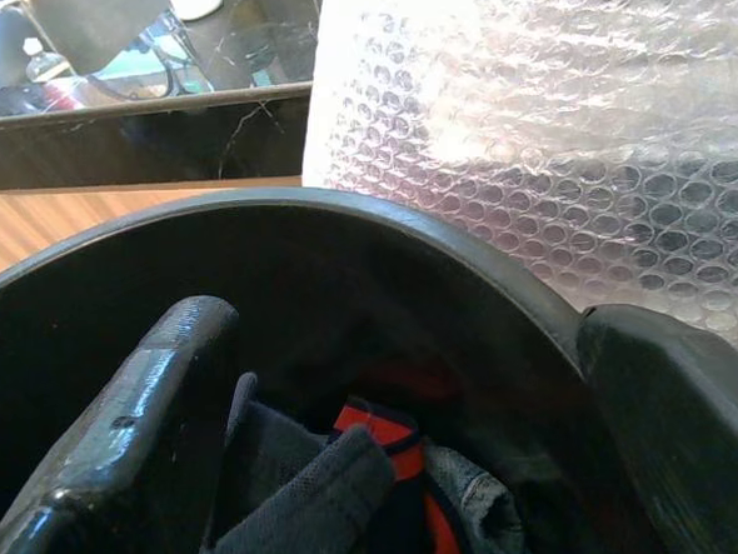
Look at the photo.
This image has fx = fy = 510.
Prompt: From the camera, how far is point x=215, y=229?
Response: around 18.6 centimeters

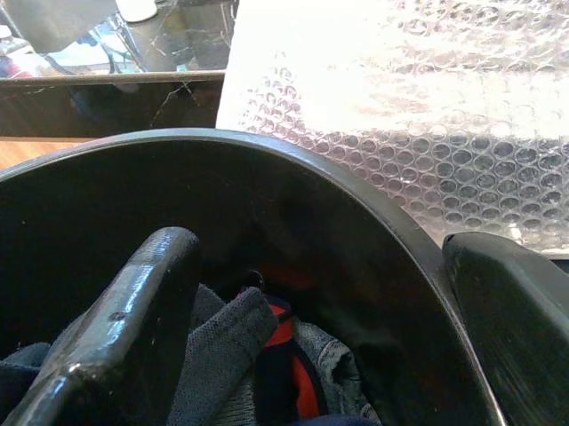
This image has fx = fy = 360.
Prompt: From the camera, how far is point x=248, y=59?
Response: around 19.6 centimeters

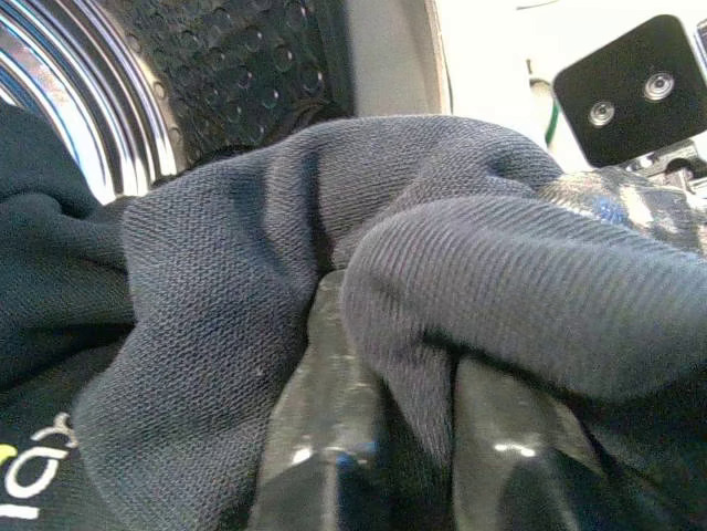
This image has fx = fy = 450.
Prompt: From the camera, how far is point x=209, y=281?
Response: around 7.2 centimeters

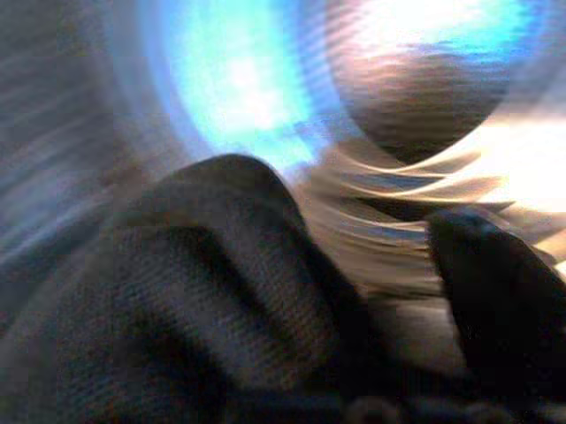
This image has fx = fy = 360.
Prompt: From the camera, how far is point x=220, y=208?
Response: around 7.0 centimeters

